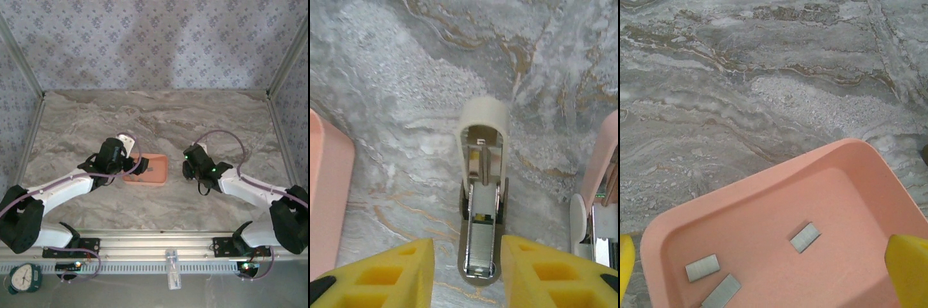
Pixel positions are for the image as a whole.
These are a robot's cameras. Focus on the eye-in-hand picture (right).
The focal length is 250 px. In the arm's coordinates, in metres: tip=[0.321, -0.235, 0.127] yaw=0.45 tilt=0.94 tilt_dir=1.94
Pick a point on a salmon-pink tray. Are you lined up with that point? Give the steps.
Salmon-pink tray: at (759, 192)
Where the gripper would land if it went straight down: (742, 268)
Offset right in the picture ≈ 0.011 m
Offset up in the picture ≈ 0.057 m
Picture right, in the arm's axes = (cos(yaw), sin(yaw)) = (cos(0.45), sin(0.45)) = (0.900, 0.435)
Picture up, in the arm's axes = (-sin(yaw), cos(yaw)) = (-0.435, 0.900)
Move = offset right × picture right + offset up × picture up = 0.011 × (0.900, 0.435) + 0.057 × (-0.435, 0.900) = (-0.015, 0.056) m
Target = tip + move = (0.321, -0.235) + (-0.015, 0.056) = (0.306, -0.179) m
Distance to move = √((-0.015)² + 0.056²) = 0.058 m
Lined up (within 0.02 m)? 0.058 ≥ 0.02, so no
